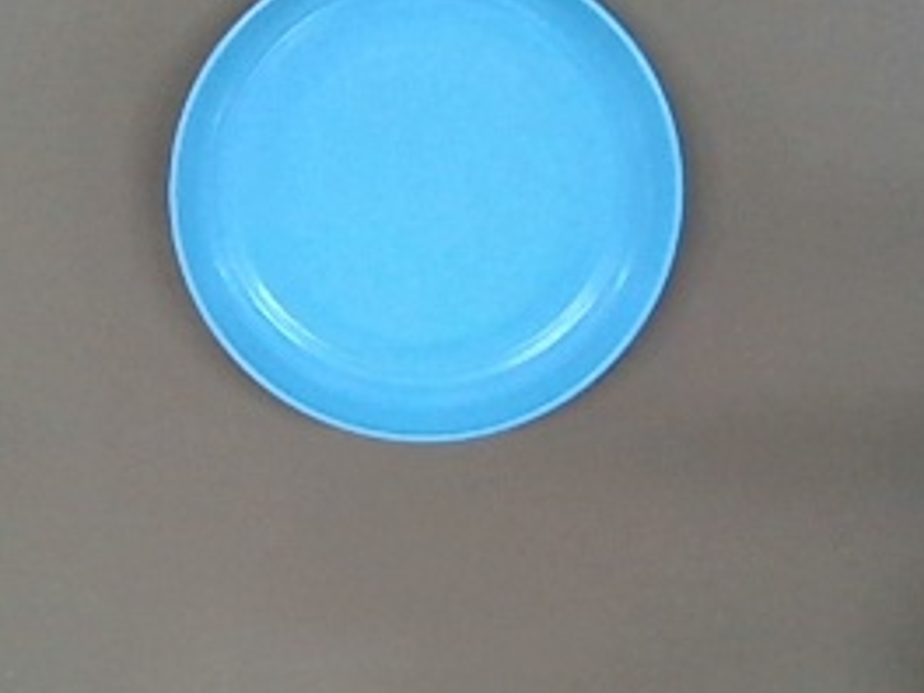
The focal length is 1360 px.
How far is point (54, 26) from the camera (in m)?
0.53
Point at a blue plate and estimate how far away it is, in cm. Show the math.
Position in the image: (425, 159)
Endpoints: (173, 190), (680, 190)
Size in pixels = 680 - 173 = 507 px
Real size ~ 19.9 cm
Distance from the camera = focal length * real size / size in pixels = 1360 * 19.9 / 507 = 53.4 cm
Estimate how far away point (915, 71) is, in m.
0.53
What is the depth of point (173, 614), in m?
0.62
